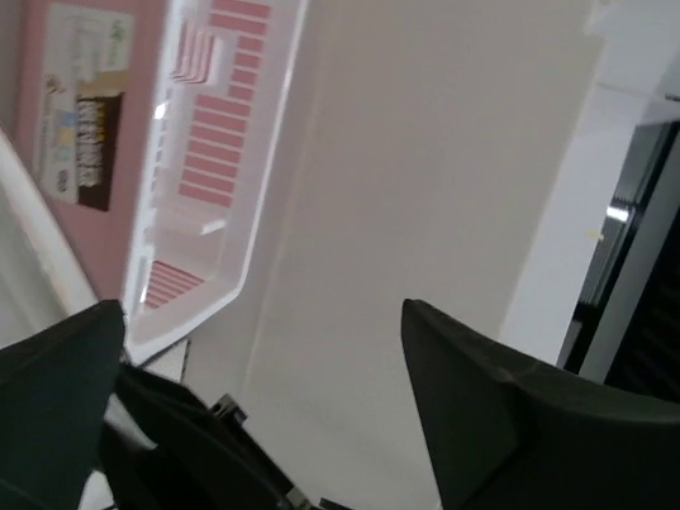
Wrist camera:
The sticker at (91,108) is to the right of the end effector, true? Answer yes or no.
No
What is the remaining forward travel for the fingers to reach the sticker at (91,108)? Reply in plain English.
Measured along the approach axis, the fingertips are short of the sticker at (91,108) by 10in.
